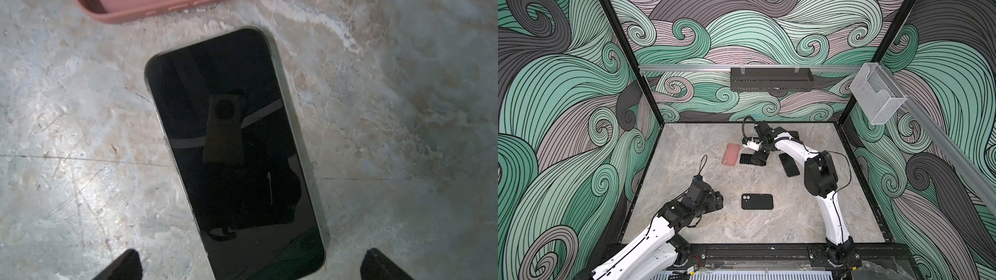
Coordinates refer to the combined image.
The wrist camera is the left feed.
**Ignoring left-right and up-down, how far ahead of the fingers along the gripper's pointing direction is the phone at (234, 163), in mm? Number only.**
48

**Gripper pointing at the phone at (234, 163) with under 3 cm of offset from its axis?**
yes

